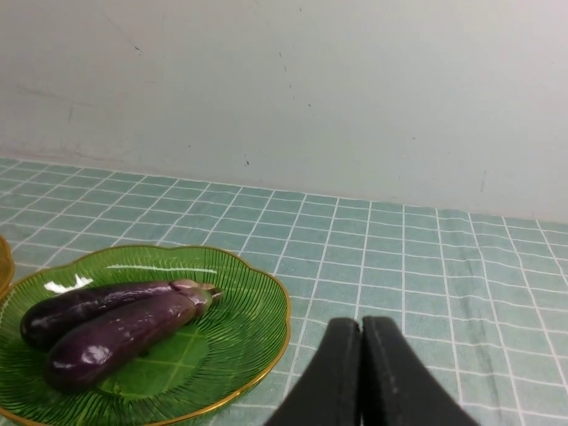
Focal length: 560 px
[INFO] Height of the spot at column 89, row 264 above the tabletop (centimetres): 3.7
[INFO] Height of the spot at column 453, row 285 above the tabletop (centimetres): 0.0
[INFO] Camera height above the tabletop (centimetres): 33.2
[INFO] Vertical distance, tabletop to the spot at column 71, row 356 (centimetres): 4.1
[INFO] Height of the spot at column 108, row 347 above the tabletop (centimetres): 3.8
